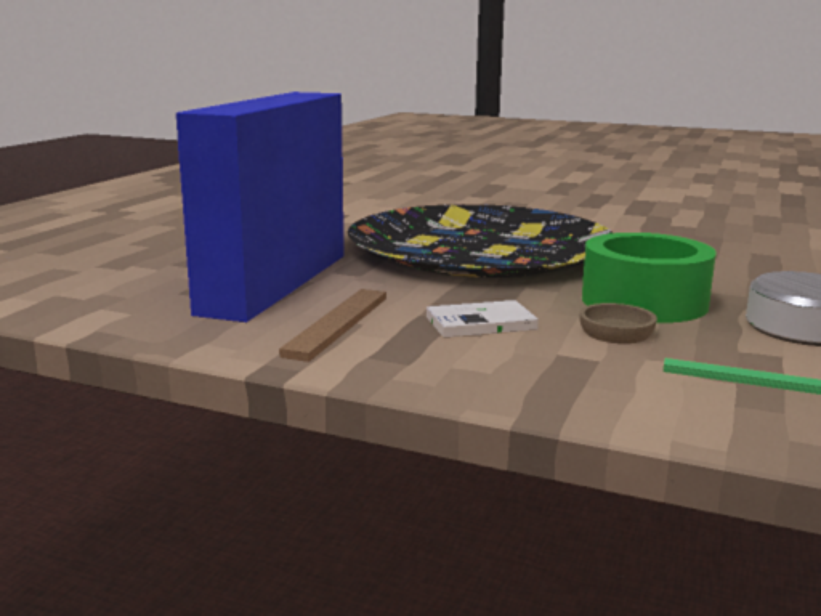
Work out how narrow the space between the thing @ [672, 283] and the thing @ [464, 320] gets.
6 cm
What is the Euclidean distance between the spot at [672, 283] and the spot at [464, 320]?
17 cm
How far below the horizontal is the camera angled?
19 degrees
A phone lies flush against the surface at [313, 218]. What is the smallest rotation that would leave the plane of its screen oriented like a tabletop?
90 degrees
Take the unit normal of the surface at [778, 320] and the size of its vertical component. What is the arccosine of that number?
90 degrees
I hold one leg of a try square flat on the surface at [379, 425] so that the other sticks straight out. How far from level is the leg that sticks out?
0 degrees
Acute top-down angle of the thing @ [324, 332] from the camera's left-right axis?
71 degrees
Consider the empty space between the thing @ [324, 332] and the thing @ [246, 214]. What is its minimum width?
6 cm
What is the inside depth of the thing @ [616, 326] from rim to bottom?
1 cm
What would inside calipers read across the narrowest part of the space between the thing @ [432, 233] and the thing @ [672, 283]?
2 cm
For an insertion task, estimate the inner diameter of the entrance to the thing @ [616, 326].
5 cm
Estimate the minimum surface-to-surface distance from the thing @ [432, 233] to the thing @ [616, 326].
9 cm
